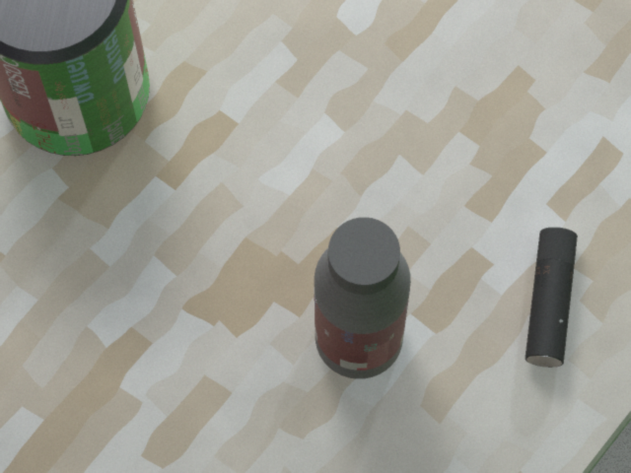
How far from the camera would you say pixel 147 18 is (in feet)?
2.971

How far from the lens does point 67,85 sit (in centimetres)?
80.1

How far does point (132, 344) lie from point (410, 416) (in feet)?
0.448

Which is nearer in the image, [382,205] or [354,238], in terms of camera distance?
[354,238]

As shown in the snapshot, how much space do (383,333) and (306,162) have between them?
0.433 feet

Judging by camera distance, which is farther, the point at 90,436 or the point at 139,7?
the point at 139,7

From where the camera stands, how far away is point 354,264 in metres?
0.732

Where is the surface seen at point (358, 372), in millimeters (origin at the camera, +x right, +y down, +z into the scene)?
(20, 64, 827)

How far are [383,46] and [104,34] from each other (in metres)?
0.173

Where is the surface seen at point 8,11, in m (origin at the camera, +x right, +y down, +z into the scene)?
(-0.136, -0.100, 0.784)

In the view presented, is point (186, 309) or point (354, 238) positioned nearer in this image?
point (354, 238)

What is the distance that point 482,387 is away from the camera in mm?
835

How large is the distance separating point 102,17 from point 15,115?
0.307 feet

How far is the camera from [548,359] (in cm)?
82.5

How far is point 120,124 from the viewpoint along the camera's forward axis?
863mm

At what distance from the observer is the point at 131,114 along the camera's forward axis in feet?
2.841

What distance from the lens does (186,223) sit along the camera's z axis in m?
0.865
